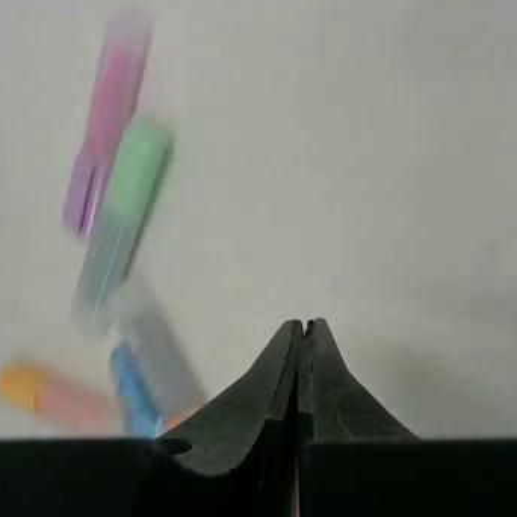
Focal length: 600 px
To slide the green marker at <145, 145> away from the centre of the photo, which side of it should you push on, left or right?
right
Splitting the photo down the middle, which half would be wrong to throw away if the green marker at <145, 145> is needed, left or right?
left
